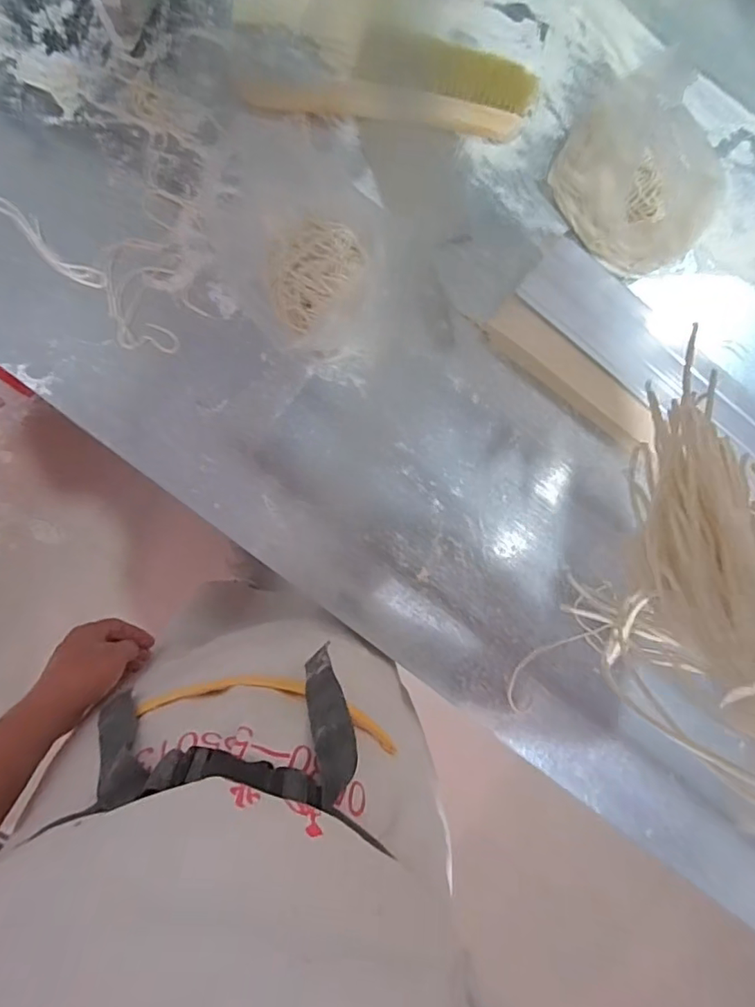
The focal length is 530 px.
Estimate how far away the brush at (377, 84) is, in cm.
63.7
